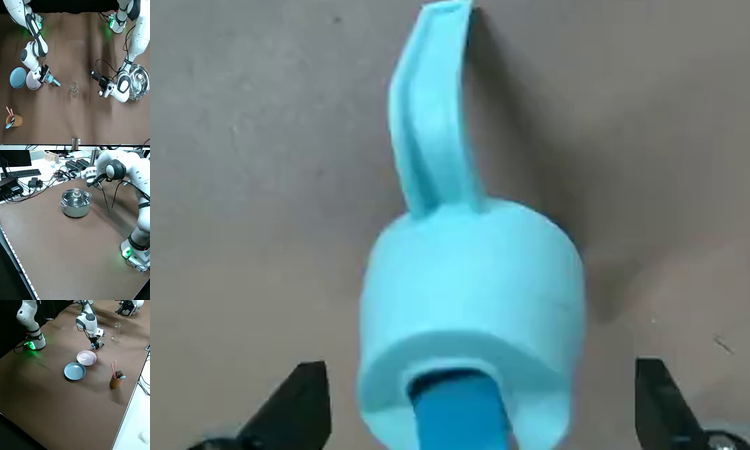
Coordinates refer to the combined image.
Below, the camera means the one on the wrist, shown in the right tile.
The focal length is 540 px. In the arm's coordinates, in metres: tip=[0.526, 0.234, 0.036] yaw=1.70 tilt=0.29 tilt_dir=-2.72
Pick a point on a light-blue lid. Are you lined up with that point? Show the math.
Light-blue lid: pixel (473, 323)
Going straight down, the gripper lands at: (485, 368)
Gap right in the image ≈ 0.002 m
Gap up in the image ≈ 0.017 m
Image right, in the arm's axes = (cos(yaw), sin(yaw)) = (cos(1.70), sin(1.70)) = (-0.129, 0.992)
Image up, in the arm's axes = (-sin(yaw), cos(yaw)) = (-0.992, -0.129)
Move = gap right × image right + gap up × image up = 0.002 × (-0.129, 0.992) + 0.017 × (-0.992, -0.129) = (-0.017, 0.000) m
Target = tip + move = (0.526, 0.234) + (-0.017, 0.000) = (0.509, 0.234) m
Length of the move = √((-0.017)² + 0.000²) = 0.017 m
Lined up (within 0.02 m)? 0.017 < 0.02, so yes
